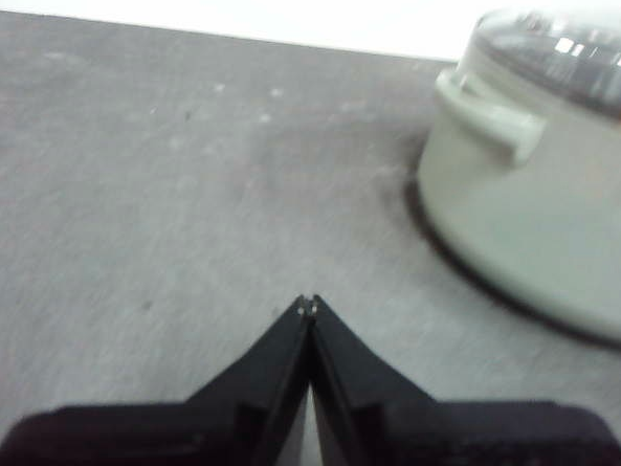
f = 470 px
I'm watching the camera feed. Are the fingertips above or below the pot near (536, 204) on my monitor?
below
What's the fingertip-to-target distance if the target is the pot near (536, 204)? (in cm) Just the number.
18.4
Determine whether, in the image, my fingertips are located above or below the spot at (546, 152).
below
